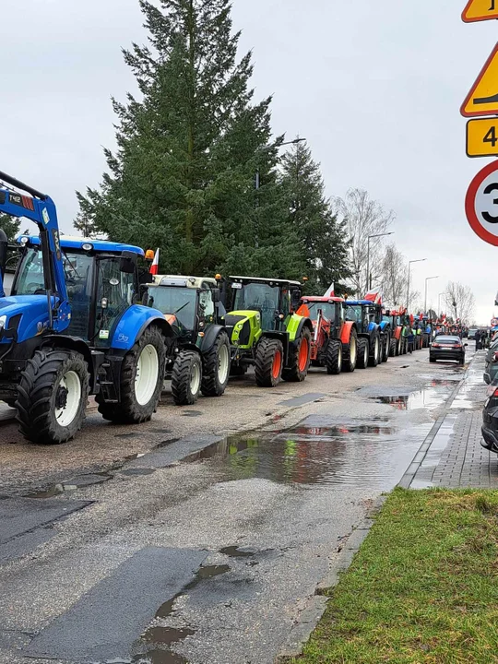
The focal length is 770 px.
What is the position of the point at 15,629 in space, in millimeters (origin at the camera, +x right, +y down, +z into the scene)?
(-1269, 1614, 4203)

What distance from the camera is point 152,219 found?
2992 centimetres

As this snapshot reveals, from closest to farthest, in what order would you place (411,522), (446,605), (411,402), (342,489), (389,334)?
(446,605), (411,522), (342,489), (411,402), (389,334)

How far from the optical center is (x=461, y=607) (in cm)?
428

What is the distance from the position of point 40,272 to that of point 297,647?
325 inches

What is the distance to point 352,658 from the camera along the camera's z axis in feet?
11.9

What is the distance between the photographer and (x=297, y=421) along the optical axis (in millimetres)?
13102

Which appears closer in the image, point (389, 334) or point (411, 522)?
point (411, 522)

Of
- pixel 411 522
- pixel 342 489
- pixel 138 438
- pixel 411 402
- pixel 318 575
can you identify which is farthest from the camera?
pixel 411 402

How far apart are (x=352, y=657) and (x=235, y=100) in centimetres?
3069

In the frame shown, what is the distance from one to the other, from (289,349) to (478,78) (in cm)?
1545

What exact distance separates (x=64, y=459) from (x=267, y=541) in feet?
12.2

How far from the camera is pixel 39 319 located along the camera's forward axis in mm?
10023

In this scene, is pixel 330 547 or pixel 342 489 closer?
pixel 330 547

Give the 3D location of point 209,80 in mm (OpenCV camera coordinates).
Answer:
(-1601, -10267, 31641)

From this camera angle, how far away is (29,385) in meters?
9.28

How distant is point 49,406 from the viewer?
927 cm

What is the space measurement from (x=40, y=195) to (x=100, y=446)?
333 centimetres

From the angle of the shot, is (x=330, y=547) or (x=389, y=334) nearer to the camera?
(x=330, y=547)

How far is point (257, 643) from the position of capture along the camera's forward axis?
407 centimetres

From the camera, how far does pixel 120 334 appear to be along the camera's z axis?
1142 centimetres

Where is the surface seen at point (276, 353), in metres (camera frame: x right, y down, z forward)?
(0.67, 0.54, 19.16)

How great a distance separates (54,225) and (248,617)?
7.03m
